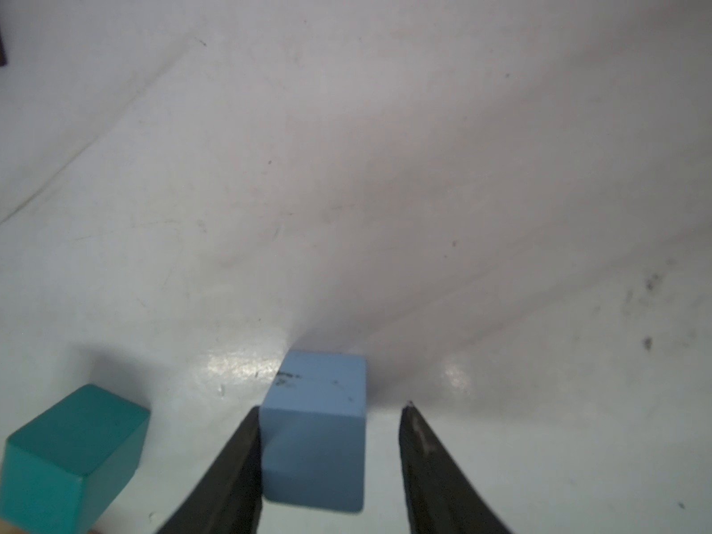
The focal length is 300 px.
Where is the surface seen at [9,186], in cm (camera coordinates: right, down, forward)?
(-12.8, -2.8, 9.9)

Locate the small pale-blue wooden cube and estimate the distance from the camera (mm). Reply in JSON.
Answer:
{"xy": [313, 444], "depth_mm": 83}

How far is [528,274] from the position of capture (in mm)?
102

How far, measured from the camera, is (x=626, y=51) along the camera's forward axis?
0.288 ft

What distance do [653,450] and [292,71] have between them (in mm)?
169

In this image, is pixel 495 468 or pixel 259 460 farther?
pixel 495 468

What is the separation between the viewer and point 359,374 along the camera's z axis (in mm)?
100

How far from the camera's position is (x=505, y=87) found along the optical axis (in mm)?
90

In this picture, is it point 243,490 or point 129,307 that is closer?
point 243,490

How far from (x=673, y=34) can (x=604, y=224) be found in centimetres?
5.0

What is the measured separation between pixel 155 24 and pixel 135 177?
46 mm

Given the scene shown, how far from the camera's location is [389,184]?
0.097 m

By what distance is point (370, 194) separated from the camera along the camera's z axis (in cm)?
9.8

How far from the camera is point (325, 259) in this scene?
10.3 cm

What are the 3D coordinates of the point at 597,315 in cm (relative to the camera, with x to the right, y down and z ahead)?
(7.8, 1.4, 10.4)

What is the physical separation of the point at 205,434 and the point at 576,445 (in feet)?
0.454

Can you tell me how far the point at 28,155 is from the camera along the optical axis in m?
0.096
